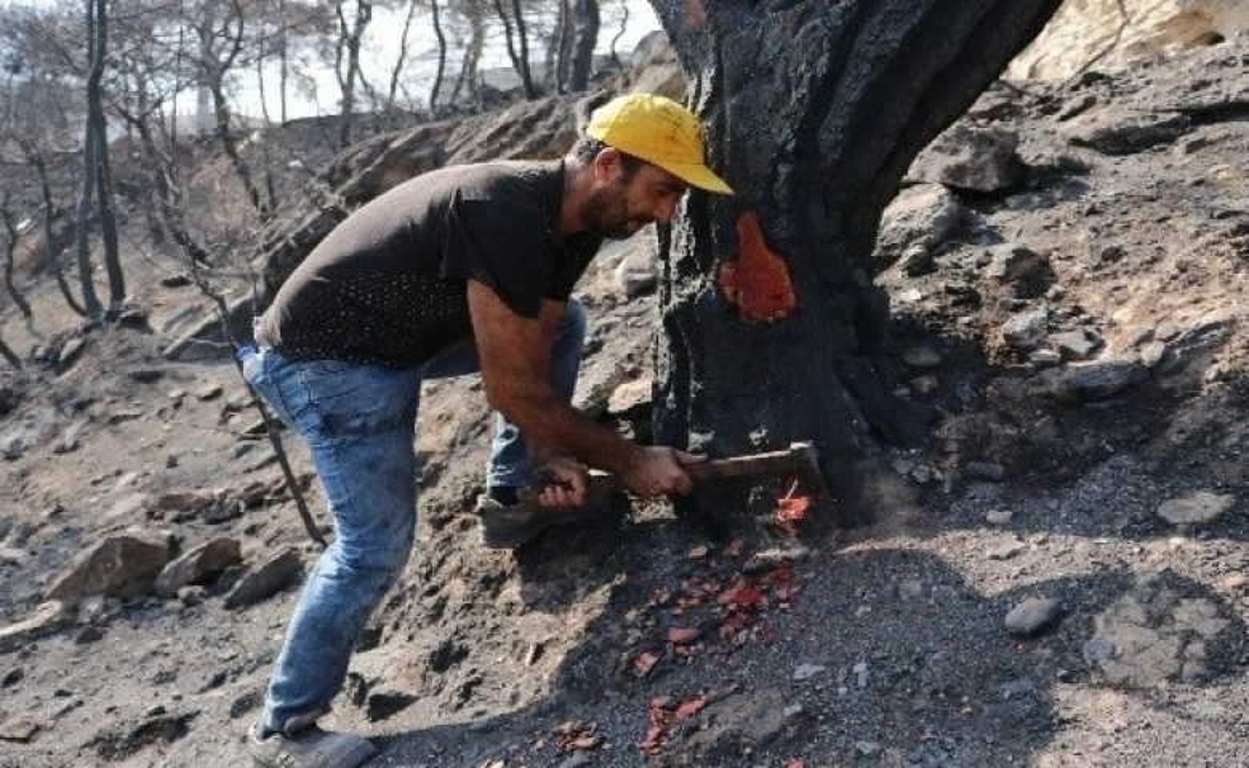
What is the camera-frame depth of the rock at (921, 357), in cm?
356.6
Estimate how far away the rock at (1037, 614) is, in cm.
269.5
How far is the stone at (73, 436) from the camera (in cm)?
888.3
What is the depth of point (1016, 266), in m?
3.973
